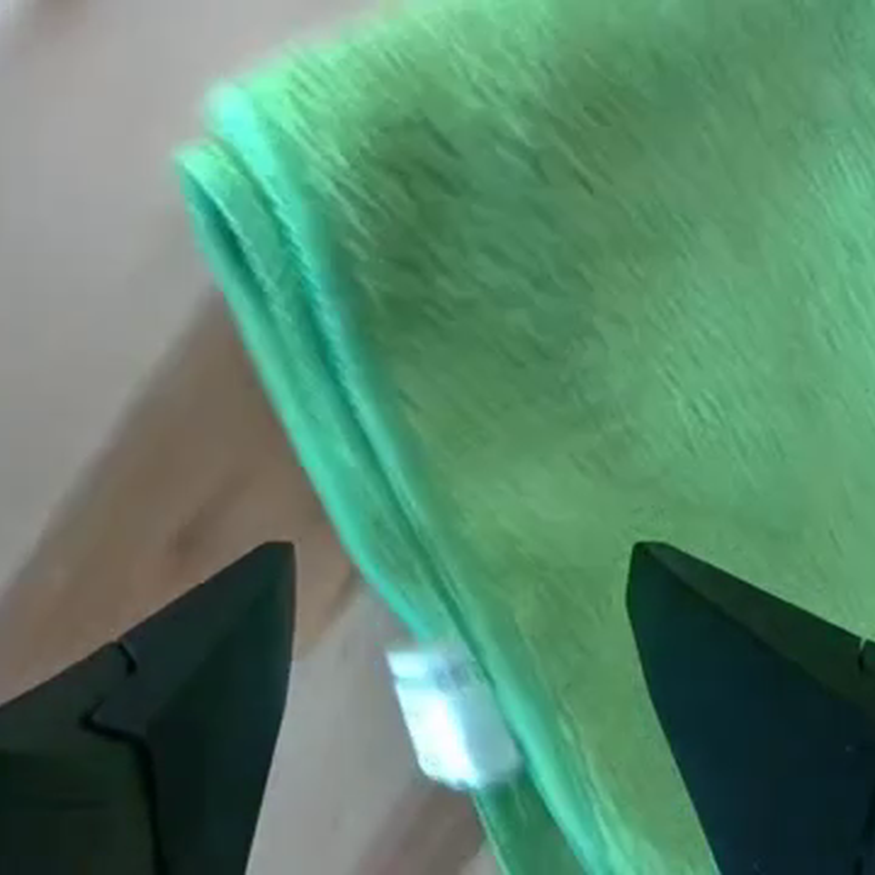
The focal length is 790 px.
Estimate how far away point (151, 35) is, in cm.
11.2
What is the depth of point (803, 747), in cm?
6.9
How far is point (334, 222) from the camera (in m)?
0.108
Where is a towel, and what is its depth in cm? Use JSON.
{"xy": [698, 268], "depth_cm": 13.0}
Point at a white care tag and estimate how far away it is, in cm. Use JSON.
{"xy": [465, 749], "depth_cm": 12.5}
